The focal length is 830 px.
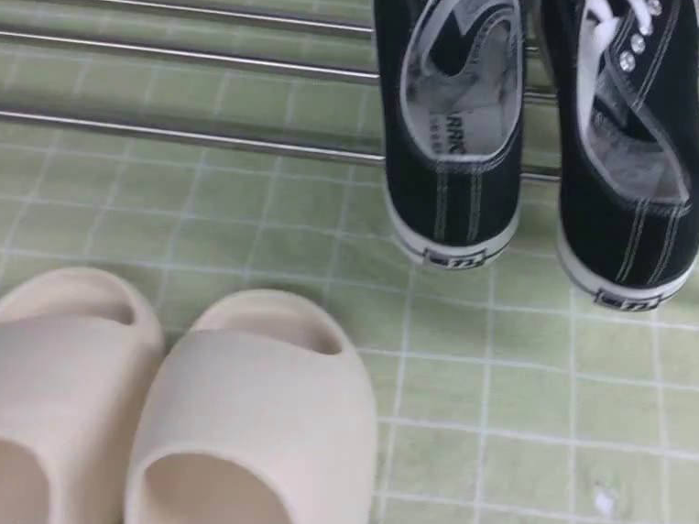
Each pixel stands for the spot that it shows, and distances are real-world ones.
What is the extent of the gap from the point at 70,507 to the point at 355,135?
29.6cm

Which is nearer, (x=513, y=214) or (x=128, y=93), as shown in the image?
(x=513, y=214)

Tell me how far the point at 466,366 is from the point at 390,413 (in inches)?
2.01

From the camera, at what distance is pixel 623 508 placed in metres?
0.414

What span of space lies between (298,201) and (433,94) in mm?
168

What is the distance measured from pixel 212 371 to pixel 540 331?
0.620ft

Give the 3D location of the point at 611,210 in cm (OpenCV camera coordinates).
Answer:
(11.9, -2.4, 36.8)

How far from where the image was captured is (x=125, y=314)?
47.6 centimetres

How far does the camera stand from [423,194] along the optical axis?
0.390m

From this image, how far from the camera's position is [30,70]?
62.3cm

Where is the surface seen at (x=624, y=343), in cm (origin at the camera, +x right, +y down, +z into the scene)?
(15.8, 4.7, 46.4)

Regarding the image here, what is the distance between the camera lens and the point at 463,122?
1.271 feet

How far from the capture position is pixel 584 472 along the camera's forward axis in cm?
42.7

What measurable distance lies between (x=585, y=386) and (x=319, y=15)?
34.6 cm

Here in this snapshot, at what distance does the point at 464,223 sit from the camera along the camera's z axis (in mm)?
394

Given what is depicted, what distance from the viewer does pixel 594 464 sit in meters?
0.428

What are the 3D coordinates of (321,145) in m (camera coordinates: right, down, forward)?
(-0.018, -0.077, 0.558)

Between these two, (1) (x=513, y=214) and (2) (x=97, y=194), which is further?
(2) (x=97, y=194)

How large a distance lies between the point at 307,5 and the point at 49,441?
38.4cm

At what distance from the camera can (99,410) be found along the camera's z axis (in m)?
0.407
